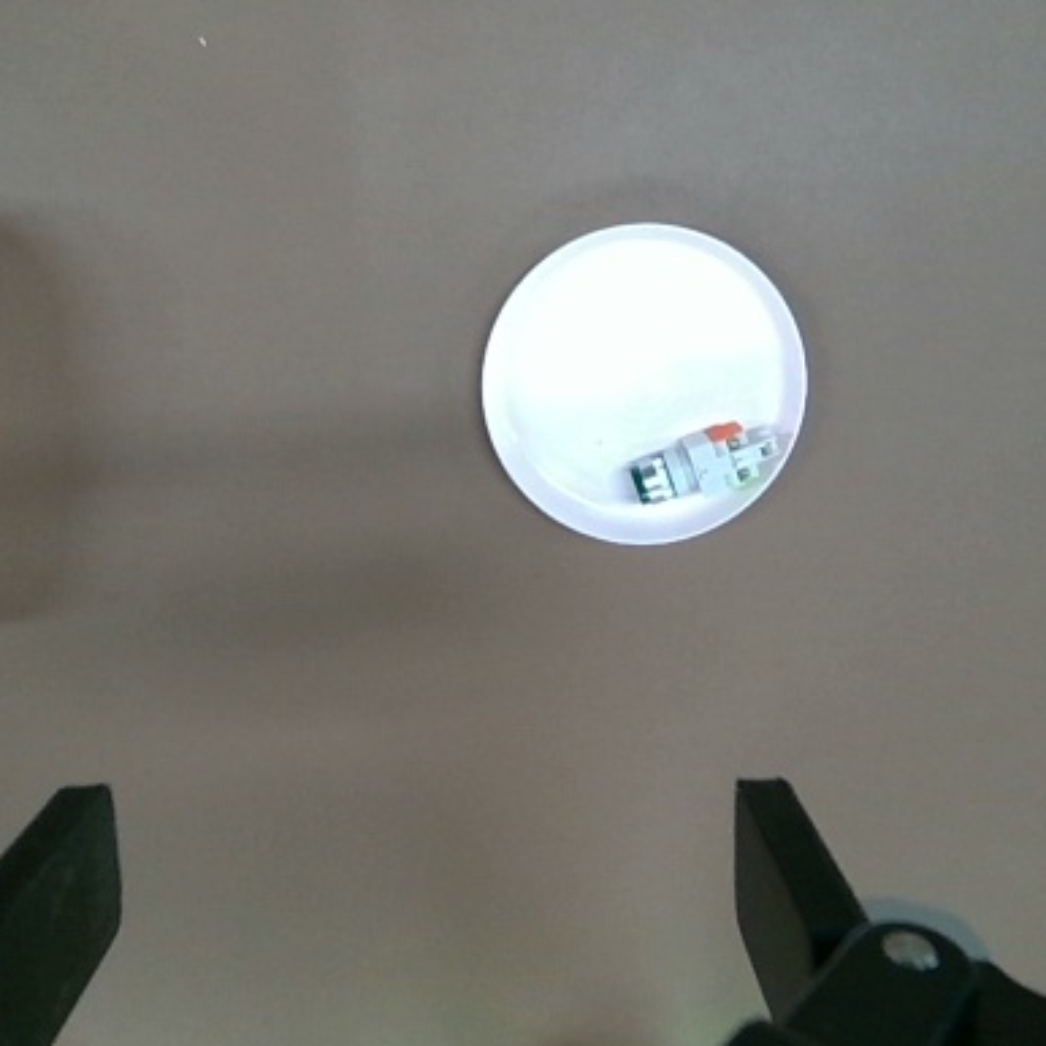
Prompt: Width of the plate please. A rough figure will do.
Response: 185 mm

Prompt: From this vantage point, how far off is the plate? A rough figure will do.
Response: 609 mm

